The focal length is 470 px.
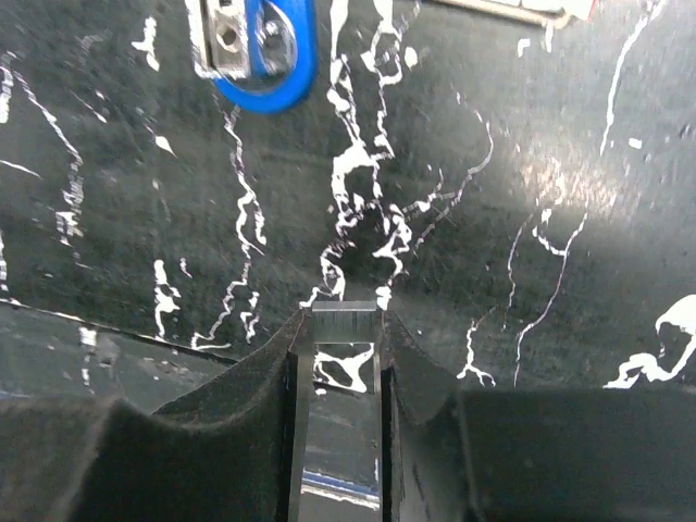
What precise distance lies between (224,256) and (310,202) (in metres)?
0.046

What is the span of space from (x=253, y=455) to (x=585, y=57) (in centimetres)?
14.8

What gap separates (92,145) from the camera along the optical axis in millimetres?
189

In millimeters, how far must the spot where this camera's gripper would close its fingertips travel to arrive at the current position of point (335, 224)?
49

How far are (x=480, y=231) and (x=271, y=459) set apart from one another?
0.121 metres

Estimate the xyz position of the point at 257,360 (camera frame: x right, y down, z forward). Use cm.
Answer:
(-2.0, 2.2, 10.3)

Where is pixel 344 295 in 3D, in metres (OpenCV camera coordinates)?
(-0.001, 0.014, 0.199)

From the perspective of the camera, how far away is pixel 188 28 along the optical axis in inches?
6.41

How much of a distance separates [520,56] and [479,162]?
3.6cm

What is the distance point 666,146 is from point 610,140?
18mm

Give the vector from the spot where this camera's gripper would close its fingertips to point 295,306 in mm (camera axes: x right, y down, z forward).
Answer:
(-21, 0, 57)

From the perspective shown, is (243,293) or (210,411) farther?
(243,293)

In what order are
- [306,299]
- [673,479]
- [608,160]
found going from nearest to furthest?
[673,479] → [608,160] → [306,299]

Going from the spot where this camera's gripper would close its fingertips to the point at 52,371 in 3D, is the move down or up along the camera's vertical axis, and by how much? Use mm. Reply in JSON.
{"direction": "down", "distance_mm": 40}

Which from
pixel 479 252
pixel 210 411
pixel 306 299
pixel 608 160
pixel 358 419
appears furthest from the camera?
pixel 358 419

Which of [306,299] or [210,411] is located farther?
[306,299]

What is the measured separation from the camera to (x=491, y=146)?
162mm

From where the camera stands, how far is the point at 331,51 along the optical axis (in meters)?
0.158

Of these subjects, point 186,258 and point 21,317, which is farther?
point 21,317

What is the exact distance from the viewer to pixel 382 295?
196 millimetres

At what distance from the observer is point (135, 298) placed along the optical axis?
22.0 cm

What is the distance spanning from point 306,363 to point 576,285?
112mm

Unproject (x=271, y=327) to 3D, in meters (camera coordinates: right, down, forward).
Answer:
(-0.034, 0.030, 0.214)

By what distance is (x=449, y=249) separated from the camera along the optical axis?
7.14 inches

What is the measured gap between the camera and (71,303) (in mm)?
229

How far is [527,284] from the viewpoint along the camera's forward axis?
0.182m

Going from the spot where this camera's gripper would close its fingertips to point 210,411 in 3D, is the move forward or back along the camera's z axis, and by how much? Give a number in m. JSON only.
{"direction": "back", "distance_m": 0.077}
